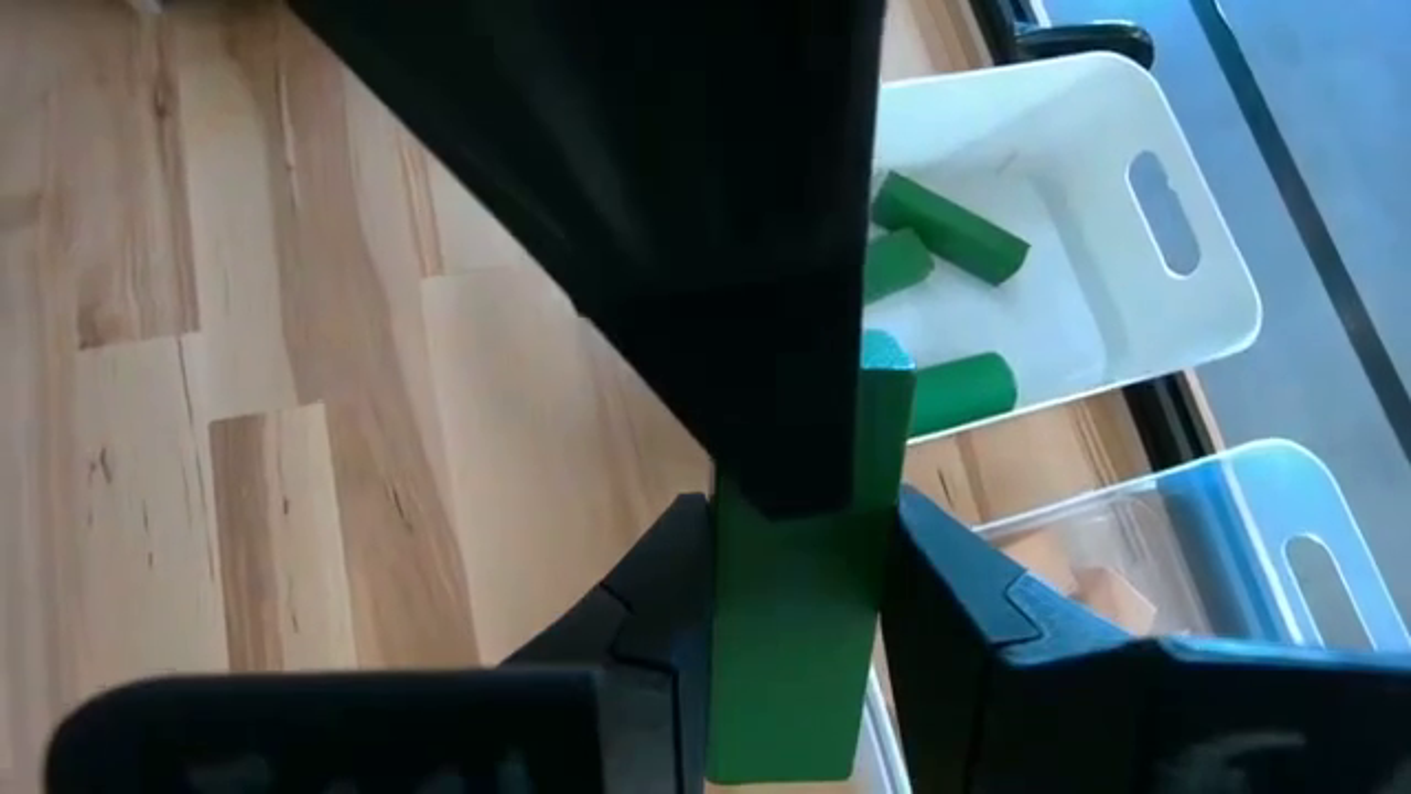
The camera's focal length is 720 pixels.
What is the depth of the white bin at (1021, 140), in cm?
33.0
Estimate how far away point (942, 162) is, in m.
0.36
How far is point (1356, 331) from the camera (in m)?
1.49
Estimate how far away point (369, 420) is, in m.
0.29
